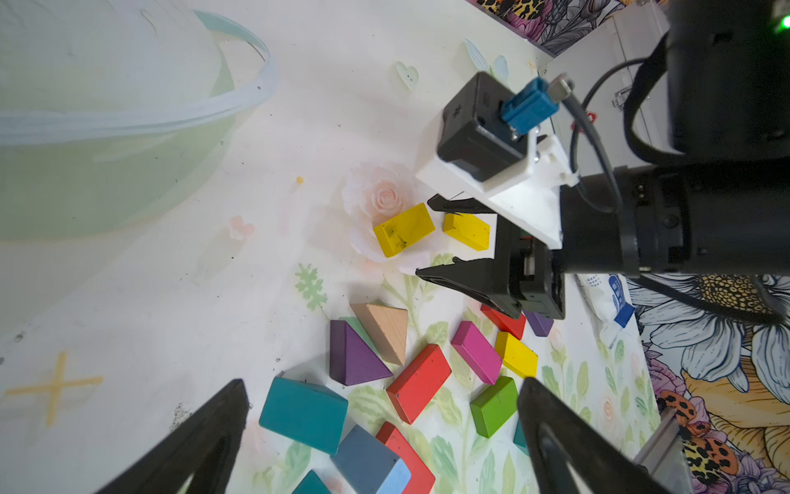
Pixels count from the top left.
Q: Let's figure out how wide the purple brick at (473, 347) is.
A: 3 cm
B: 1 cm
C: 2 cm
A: A
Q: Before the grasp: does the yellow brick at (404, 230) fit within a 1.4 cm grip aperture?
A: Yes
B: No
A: B
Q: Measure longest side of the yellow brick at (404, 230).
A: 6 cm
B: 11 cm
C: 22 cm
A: A
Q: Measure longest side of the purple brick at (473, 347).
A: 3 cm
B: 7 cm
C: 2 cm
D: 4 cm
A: B
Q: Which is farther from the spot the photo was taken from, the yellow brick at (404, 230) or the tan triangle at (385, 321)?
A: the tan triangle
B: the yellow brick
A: B
